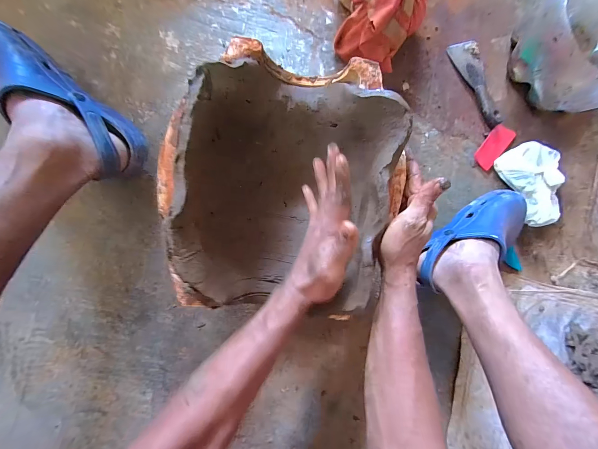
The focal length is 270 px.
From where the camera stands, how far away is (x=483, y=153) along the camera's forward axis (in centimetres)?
54.6

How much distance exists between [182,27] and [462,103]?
56.0 centimetres

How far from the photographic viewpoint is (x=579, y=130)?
60.0cm

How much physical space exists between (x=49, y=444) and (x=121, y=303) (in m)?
0.22

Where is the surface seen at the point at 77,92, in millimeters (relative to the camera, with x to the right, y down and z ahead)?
(-305, -181, 365)

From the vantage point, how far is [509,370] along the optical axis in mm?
328

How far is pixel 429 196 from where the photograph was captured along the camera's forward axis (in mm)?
314

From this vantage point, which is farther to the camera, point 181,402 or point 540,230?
point 540,230

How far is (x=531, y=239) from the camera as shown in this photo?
1.823 feet

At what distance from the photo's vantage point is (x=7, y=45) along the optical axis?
0.34 metres

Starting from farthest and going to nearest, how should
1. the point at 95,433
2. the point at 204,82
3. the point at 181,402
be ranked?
1. the point at 95,433
2. the point at 204,82
3. the point at 181,402

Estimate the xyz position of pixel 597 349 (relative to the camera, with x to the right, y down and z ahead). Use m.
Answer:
(0.541, 0.226, 0.481)

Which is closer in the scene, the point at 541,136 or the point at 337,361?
the point at 337,361

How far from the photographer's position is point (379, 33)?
1.472ft

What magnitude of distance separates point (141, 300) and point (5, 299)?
0.19 metres

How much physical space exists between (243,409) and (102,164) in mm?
366

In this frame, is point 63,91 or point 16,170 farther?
point 63,91

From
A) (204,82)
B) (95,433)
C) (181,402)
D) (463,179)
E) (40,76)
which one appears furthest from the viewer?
(463,179)

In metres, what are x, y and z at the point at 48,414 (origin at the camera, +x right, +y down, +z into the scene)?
(-0.379, 0.288, 0.403)

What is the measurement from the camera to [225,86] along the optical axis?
321mm

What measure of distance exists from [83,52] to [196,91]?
0.31 m

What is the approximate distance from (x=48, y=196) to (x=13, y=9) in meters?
0.36

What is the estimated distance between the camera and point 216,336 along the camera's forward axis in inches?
17.63
